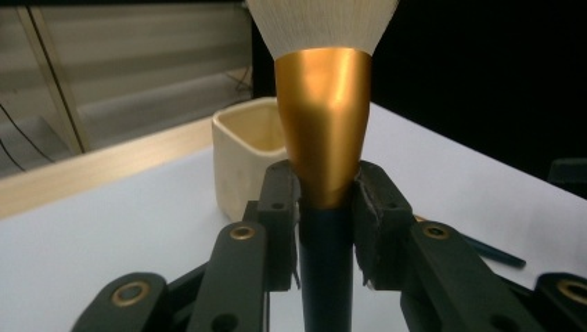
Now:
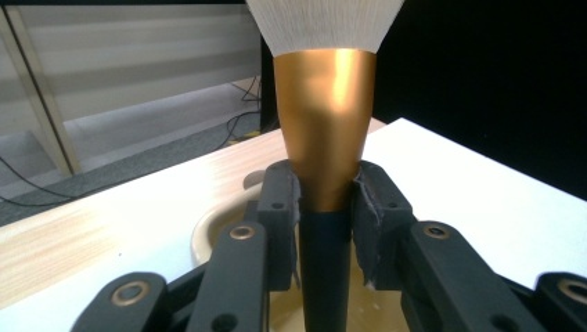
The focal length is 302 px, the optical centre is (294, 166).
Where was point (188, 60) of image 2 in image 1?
[186, 52]
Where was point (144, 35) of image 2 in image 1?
[147, 29]
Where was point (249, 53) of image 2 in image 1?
[242, 45]
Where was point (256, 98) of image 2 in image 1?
[249, 88]
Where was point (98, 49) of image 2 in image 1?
[107, 42]
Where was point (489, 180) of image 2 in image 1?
[402, 135]
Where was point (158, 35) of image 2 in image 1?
[159, 29]
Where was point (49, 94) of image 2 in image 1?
[64, 82]
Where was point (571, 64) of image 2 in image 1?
[487, 56]
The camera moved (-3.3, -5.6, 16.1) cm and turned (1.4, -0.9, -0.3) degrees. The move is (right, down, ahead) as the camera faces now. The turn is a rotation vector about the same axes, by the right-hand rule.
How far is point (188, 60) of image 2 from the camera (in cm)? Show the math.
Same point in image 1: (186, 52)
Lens distortion: small
Corrected for the turn = (186, 52) rotated by (-1.4, 0.9, 0.3) degrees = (193, 60)
Shift in x = 193 - 188 = 5 px, too small to triangulate
Depth by eye: about 135.2 cm
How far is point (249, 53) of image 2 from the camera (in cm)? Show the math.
Same point in image 1: (242, 45)
Lens distortion: small
Corrected for the turn = (242, 45) rotated by (-1.4, 0.9, 0.3) degrees = (248, 54)
Shift in x = 248 - 249 = -1 px, too small to triangulate
Depth by eye: about 158.4 cm
